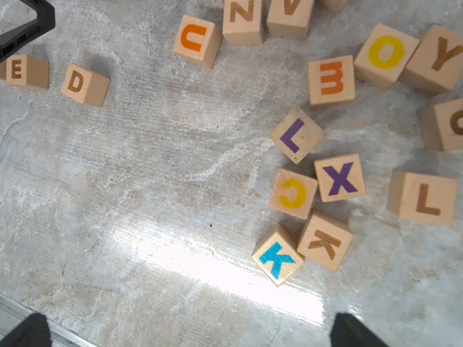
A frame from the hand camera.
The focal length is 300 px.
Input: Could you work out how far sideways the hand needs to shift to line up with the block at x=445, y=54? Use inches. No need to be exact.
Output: 6 in right.
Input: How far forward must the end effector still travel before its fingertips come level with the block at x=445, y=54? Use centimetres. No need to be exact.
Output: 14 cm.
